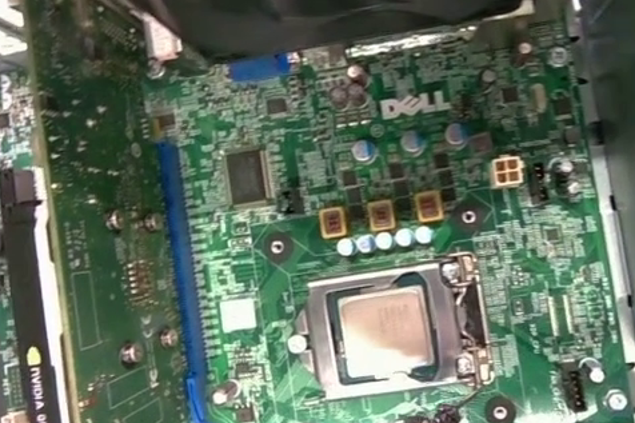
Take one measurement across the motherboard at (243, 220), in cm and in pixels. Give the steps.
Actual size ≈ 17.9 cm
Opposite edges: (52, 253), (590, 163)
Apparent size = √((590 - 52)² + (253 - 163)²) = 545 px
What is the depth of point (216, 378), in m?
0.206
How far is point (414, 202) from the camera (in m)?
0.204
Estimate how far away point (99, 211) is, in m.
0.157
